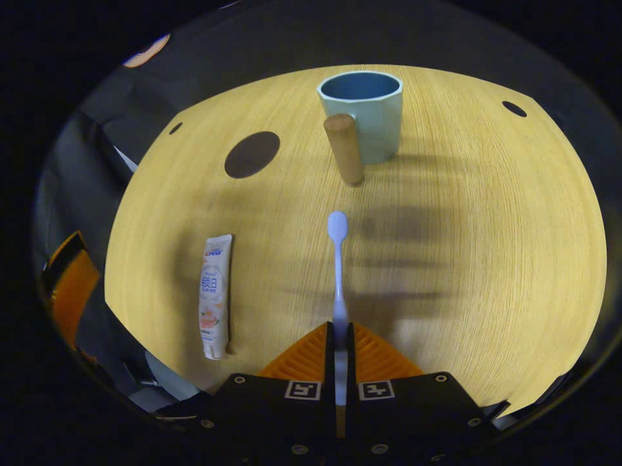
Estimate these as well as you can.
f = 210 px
**How far off is the spot at <212, 319> from whoever took this picture? [cm] Answer in a sentence.**
Its depth is about 17.9 cm.

**Work out how far the spot at <318, 209> is from the spot at <379, 176>. [cm] Tell me briefly.**
Somewhere around 7.2 cm.

**Which has the larger distance to the camera, the spot at <317, 308> or the spot at <318, 209>? Answer in a sentence.**
That's the spot at <318, 209>.

**Calculate the distance from the spot at <253, 232> to the spot at <274, 178>. [cm] Tell me briefly.**
Best guess: 7.5 cm.

